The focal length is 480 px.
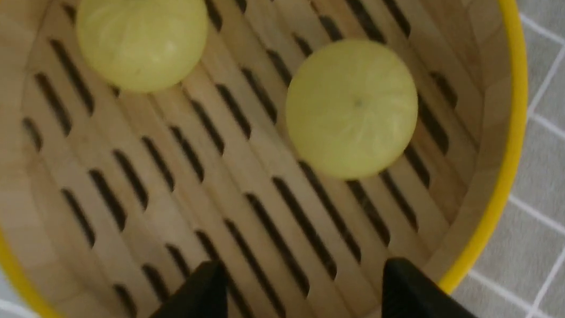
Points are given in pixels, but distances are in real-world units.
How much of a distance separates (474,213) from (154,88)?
0.473ft

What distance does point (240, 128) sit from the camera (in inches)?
8.98

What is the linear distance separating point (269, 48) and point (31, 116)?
0.11m

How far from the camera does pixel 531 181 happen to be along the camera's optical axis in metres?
0.25

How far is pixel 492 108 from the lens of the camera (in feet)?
0.68

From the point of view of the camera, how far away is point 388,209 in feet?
0.71

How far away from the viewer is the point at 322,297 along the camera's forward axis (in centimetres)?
21.4

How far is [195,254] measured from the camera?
21.9cm

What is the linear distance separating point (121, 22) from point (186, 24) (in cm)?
2.6

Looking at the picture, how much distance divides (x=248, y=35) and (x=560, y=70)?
16.3cm

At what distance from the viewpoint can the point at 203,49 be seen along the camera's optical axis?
9.12 inches

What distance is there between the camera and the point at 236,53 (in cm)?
23.1

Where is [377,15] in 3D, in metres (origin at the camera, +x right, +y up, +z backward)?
(0.044, 0.067, -0.229)

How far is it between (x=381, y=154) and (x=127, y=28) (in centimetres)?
11.4

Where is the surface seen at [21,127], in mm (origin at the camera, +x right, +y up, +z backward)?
(-119, 14, -222)

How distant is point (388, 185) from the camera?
0.721 ft

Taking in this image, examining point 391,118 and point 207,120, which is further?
point 207,120

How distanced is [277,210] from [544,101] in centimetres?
15.2

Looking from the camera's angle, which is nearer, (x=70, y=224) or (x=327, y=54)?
(x=327, y=54)

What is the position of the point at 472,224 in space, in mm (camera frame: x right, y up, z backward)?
(76, -26, -194)

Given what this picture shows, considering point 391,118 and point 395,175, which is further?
point 395,175
